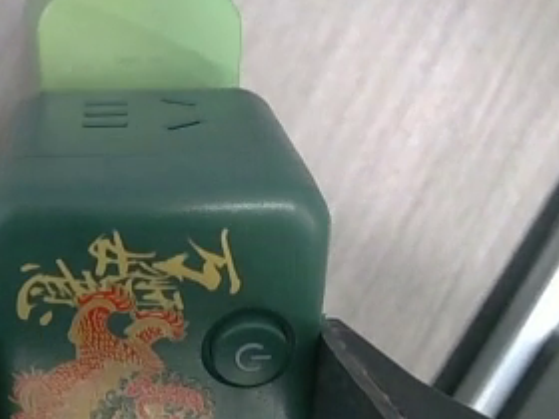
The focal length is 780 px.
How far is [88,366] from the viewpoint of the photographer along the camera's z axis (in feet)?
0.398

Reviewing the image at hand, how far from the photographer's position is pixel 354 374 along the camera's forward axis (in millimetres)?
117

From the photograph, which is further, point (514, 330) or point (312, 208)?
point (514, 330)

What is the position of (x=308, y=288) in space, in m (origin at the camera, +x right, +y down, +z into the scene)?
(0.004, 0.013, 0.126)

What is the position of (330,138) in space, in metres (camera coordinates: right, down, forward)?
(0.016, -0.023, 0.268)

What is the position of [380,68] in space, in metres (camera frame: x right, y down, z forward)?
(0.032, -0.046, 0.267)

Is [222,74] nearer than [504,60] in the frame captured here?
Yes

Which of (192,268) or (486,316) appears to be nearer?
(192,268)

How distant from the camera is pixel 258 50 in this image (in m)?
0.259

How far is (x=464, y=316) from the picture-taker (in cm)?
28.6

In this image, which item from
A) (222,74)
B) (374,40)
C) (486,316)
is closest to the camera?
(222,74)

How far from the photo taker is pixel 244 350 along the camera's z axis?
0.125 metres

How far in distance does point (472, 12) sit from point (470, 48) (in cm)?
1.1

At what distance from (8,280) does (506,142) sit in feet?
0.670

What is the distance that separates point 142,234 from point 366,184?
6.44 inches

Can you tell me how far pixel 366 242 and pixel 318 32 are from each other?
7.2 cm

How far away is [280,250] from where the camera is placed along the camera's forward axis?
0.401 ft

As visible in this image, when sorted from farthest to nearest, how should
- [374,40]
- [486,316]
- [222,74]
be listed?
1. [486,316]
2. [374,40]
3. [222,74]

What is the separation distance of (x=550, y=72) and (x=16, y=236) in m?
0.215

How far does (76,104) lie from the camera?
15.2 cm

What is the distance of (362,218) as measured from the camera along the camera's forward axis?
0.898ft

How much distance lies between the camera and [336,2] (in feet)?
0.857

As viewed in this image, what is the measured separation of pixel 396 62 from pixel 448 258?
7.0 centimetres
